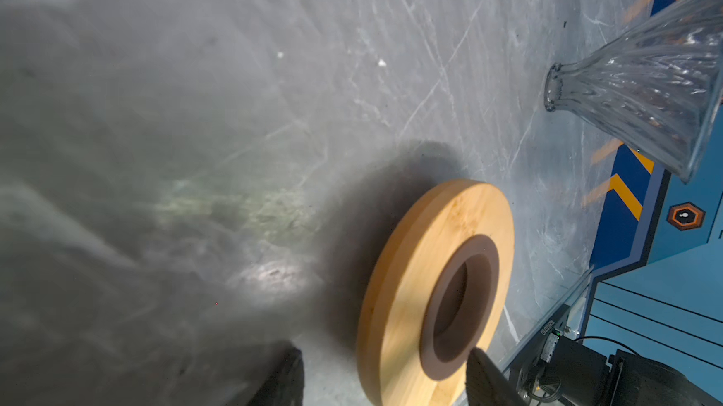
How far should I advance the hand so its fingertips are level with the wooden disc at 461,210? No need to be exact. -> Approximately 3cm.
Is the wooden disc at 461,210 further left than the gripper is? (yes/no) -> No
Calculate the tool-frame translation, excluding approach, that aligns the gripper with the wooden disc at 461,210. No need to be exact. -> Right: 3cm; up: 4cm.
